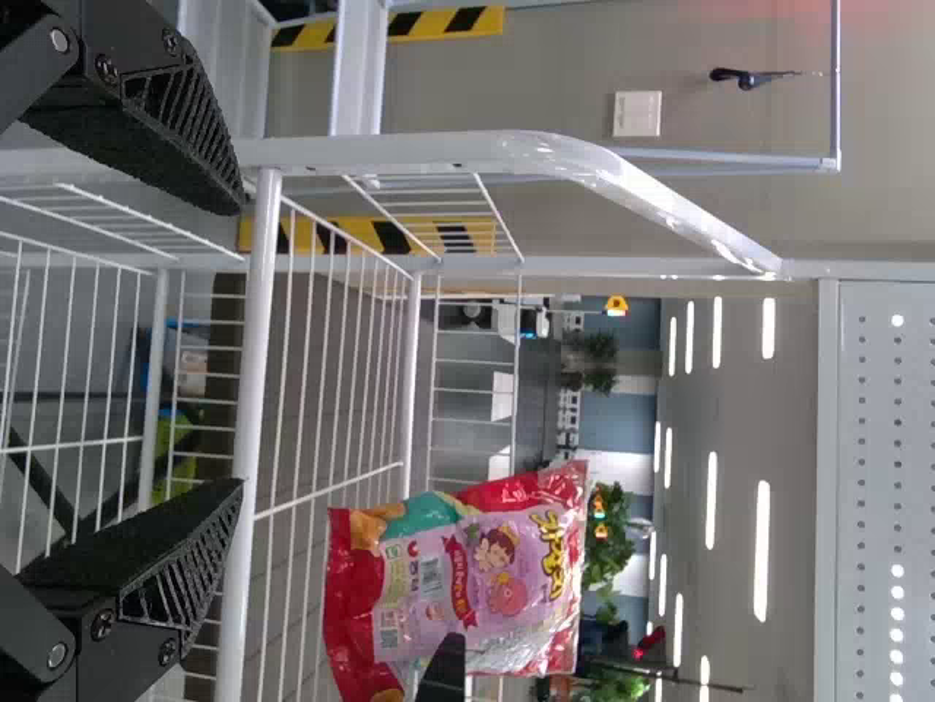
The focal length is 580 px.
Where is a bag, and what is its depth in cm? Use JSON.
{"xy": [468, 571], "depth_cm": 40.3}
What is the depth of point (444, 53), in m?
1.64
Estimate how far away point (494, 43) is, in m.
1.61
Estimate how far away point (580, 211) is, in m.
1.52
